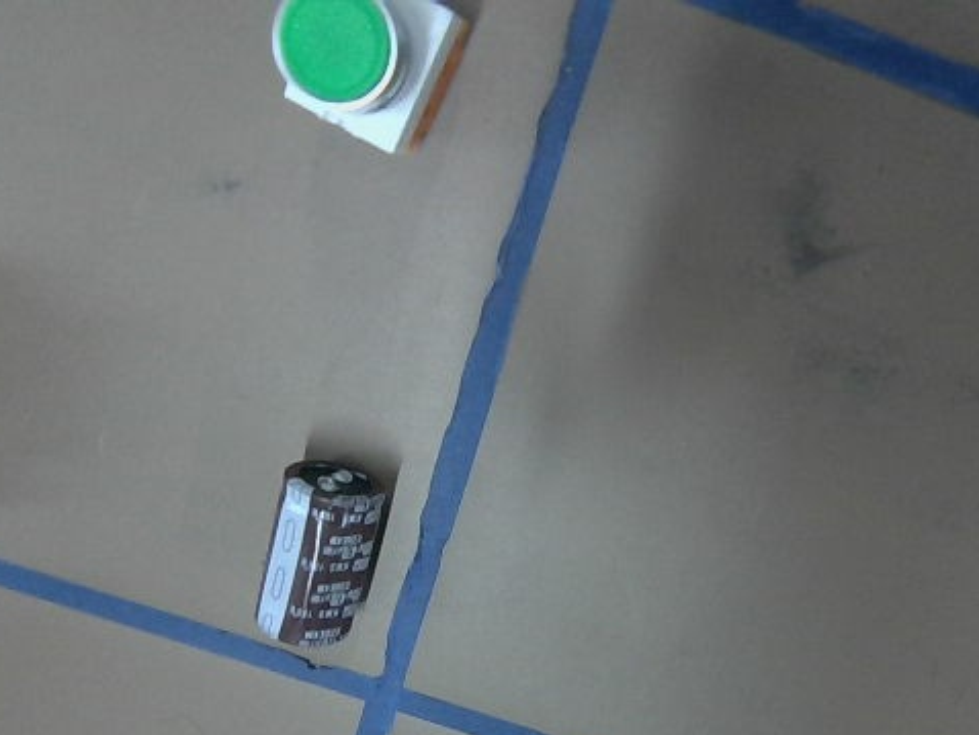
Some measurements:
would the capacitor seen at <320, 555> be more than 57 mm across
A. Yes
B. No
B
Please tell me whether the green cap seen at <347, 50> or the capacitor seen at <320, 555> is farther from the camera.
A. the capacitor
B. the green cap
A
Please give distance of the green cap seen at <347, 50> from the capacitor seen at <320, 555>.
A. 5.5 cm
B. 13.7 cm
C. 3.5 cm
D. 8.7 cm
B
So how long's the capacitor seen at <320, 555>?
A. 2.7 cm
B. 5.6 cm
B
